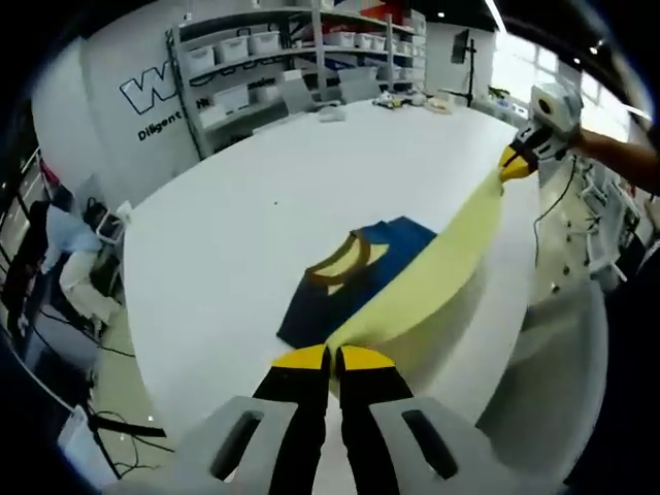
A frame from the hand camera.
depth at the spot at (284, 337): 29.8 cm.
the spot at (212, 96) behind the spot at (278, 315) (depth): 116.5 cm.
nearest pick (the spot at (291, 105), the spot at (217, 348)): The spot at (217, 348).
